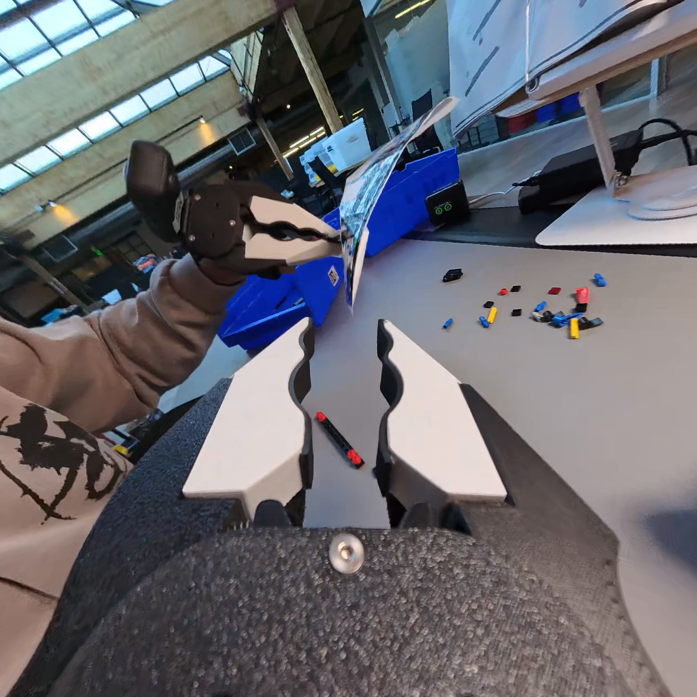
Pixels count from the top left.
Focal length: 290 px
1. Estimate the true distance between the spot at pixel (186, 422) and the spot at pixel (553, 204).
551 mm
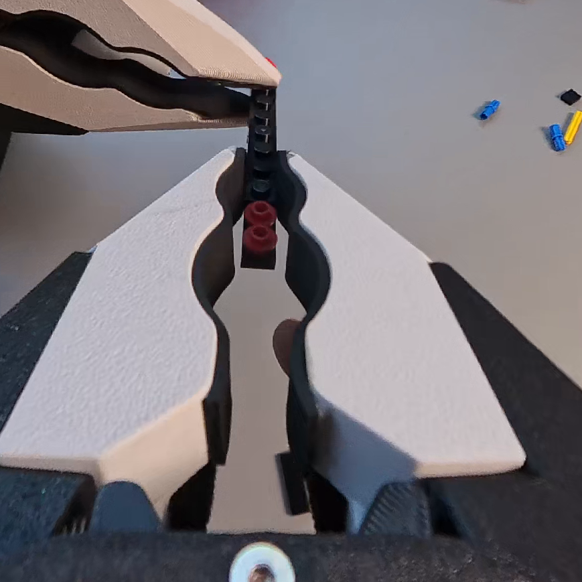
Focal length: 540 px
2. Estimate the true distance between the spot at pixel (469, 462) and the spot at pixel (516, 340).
23 mm
